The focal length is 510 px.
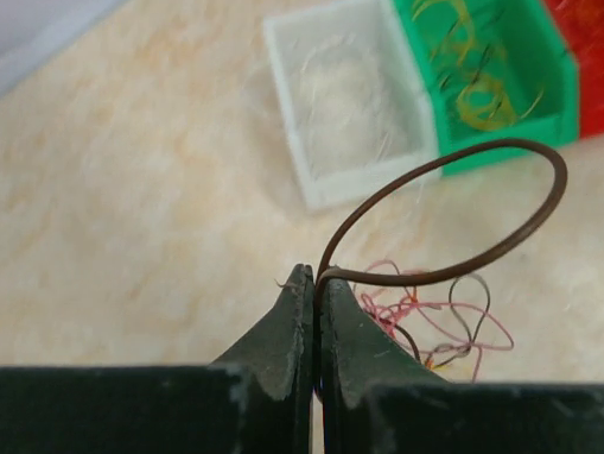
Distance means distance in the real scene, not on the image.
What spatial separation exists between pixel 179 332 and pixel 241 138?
0.199 m

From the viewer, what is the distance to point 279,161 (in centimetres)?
50.5

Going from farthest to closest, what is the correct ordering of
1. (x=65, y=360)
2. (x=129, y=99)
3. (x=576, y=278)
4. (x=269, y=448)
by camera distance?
(x=129, y=99) > (x=65, y=360) > (x=576, y=278) > (x=269, y=448)

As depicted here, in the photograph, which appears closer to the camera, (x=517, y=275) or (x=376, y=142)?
(x=517, y=275)

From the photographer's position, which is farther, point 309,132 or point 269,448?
point 309,132

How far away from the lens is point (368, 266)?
0.452 m

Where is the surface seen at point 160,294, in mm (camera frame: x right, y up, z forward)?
(-129, -61, 476)

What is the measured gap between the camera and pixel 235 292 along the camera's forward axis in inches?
18.30

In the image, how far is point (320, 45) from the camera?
499 mm

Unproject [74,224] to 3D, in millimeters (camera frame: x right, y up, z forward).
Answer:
(-228, 3, 519)

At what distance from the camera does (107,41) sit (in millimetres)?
602

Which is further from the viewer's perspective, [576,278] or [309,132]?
[309,132]

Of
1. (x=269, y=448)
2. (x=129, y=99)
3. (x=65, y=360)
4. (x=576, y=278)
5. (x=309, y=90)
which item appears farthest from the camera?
(x=129, y=99)

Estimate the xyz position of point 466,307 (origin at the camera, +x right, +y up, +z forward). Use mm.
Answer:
(138, -67, 425)

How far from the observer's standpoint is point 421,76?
42.0cm

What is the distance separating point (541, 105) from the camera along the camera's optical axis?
0.446m

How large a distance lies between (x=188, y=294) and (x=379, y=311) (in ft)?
0.568

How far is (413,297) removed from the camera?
0.432m

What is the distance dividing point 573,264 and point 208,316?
1.041 ft

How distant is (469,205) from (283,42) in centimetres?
22.8

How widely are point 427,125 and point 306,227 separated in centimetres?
14.3

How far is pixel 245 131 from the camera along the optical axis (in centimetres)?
52.5
